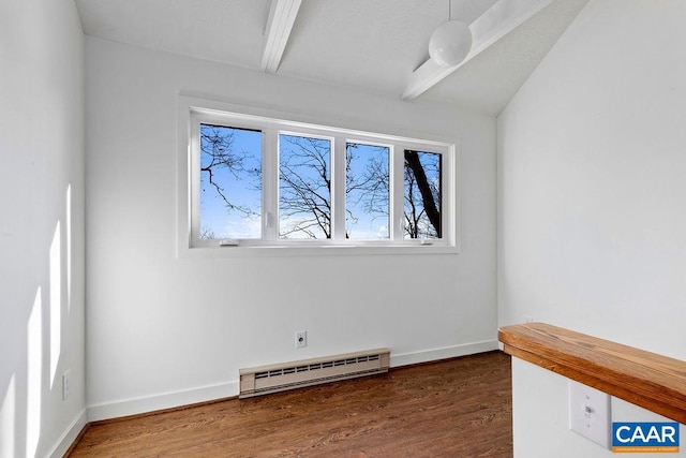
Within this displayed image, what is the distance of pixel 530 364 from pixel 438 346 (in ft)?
8.23

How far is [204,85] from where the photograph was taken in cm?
230

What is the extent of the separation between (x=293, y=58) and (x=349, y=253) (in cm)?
154

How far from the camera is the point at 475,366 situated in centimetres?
290

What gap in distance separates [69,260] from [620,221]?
3446mm

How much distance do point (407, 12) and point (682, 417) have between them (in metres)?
2.49

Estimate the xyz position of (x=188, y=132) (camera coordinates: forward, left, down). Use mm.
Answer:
(2242, 1054, -656)

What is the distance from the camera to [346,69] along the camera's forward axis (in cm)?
258

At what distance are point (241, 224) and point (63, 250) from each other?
1051 mm

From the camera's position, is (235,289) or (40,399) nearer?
(40,399)

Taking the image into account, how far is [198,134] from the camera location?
2365 mm

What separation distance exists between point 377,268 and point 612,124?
1996mm

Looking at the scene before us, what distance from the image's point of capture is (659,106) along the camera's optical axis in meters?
2.07

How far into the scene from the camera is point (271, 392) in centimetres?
237

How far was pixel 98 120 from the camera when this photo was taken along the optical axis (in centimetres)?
204

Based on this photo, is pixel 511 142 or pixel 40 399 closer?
pixel 40 399

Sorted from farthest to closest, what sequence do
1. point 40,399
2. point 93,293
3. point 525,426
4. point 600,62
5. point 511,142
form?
point 511,142 > point 600,62 > point 93,293 > point 40,399 > point 525,426

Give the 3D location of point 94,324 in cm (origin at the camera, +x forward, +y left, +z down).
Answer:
(202, 152, 59)

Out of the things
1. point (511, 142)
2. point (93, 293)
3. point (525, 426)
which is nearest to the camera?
point (525, 426)

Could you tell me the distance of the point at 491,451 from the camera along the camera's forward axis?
5.69ft

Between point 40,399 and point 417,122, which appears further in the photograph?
point 417,122

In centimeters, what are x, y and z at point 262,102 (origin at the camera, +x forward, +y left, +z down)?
(246, 60, -94)

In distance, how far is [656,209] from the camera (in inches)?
81.9
